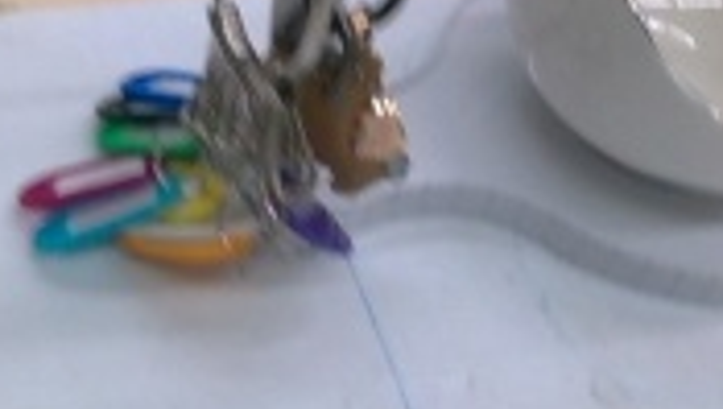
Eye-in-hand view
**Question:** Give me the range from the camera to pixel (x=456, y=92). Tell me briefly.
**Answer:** About 318 mm.

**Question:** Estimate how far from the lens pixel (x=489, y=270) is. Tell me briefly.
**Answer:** Estimated at 289 mm.

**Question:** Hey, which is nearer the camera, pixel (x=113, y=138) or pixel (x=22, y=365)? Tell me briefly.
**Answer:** Pretty sure it's pixel (x=22, y=365).

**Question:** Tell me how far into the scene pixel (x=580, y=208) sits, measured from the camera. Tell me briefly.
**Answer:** Estimated at 291 mm.

